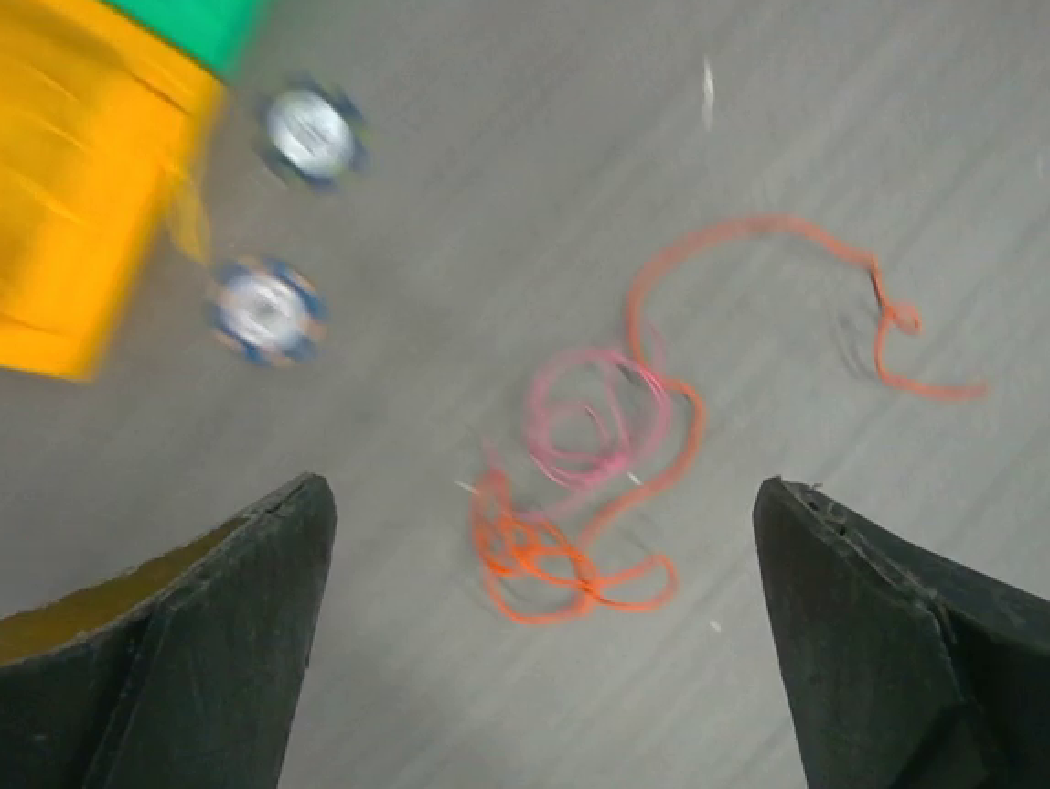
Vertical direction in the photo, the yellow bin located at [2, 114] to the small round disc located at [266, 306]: down.
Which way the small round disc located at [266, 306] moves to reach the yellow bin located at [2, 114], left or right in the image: left.
